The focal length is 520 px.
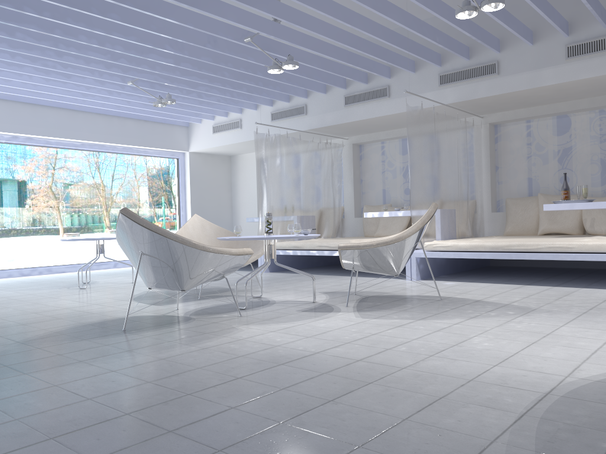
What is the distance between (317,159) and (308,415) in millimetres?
6333

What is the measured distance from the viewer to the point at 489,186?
6.93 metres

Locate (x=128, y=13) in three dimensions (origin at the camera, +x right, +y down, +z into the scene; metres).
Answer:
(-1.56, -1.91, 4.69)

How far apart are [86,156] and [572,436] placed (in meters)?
9.89

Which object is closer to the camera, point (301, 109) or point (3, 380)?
point (3, 380)

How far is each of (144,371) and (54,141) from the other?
21.6 ft

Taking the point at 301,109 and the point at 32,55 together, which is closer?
the point at 32,55

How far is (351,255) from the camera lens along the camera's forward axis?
150 inches

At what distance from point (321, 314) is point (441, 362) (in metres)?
1.38

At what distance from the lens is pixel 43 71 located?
6.17m

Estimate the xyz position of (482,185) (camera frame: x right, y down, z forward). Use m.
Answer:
(2.36, -0.54, 6.91)

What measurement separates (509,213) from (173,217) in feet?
23.4

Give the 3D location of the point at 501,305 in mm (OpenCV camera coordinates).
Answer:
(1403, 558, 3708)

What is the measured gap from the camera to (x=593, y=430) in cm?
151

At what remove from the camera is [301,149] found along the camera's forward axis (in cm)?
756

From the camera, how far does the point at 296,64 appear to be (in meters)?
5.32

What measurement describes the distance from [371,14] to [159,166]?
634cm

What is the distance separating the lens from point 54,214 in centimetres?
941

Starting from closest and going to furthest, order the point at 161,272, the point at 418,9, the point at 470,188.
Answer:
the point at 161,272 < the point at 418,9 < the point at 470,188

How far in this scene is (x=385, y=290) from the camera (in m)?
4.74

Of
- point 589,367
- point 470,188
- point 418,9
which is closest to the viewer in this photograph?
point 589,367

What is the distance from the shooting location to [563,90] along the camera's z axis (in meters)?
5.73
